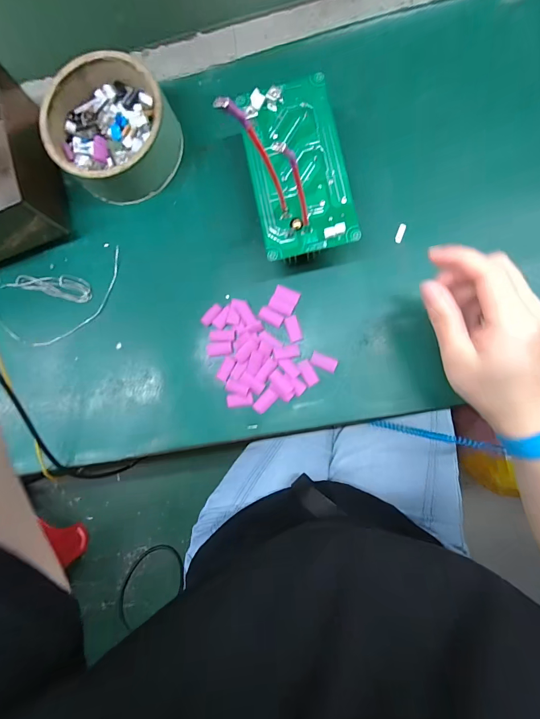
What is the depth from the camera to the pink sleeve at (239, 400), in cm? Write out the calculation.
Edges: (226, 401), (253, 400)
Real size across the view ≈ 2.6 cm
Size in pixels = √((253 − 226)² + (401 − 400)²) = 27 px
Focal length ≈ 340 px
Depth = focal length × real size / size in pixels = 340 × 2.6 / 27 = 32.7 cm
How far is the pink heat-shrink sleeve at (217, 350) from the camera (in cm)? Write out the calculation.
Edges: (206, 350), (232, 348)
Real size across the view ≈ 2.6 cm
Size in pixels = √((232 − 206)² + (350 − 348)²) = 26 px
Depth = focal length × real size / size in pixels = 340 × 2.6 / 26 = 34.0 cm
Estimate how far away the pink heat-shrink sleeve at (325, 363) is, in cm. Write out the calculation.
Edges: (311, 356), (336, 367)
Real size across the view ≈ 2.7 cm
Size in pixels = √((336 − 311)² + (367 − 356)²) = 27 px
Depth = focal length × real size / size in pixels = 340 × 2.7 / 27 = 34.0 cm
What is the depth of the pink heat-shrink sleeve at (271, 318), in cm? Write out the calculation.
Edges: (260, 309), (282, 324)
Real size across the view ≈ 2.6 cm
Size in pixels = √((282 − 260)² + (324 − 309)²) = 27 px
Depth = focal length × real size / size in pixels = 340 × 2.6 / 27 = 32.7 cm
